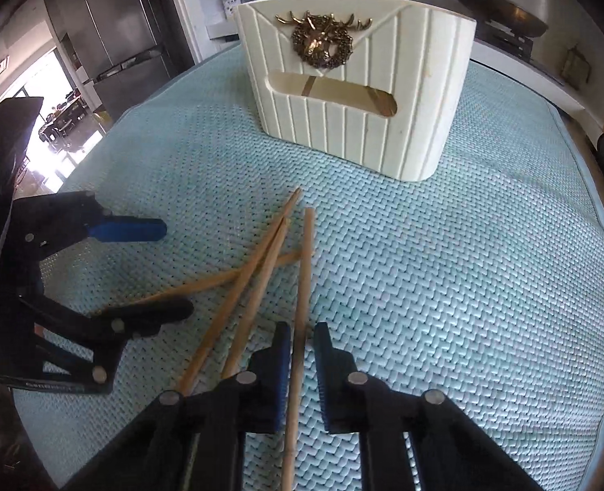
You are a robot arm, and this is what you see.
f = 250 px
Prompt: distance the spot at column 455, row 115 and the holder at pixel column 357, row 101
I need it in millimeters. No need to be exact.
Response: The straight-line distance between the spot at column 455, row 115 and the holder at pixel column 357, row 101 is 170 mm.

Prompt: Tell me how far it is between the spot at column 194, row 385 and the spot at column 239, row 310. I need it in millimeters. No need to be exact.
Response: Straight-line distance, the spot at column 194, row 385 to the spot at column 239, row 310: 51 mm.

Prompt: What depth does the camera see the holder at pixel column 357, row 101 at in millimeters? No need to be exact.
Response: The holder at pixel column 357, row 101 lies at roughly 143 mm from the camera.

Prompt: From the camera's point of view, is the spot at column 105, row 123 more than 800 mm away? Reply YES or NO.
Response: YES

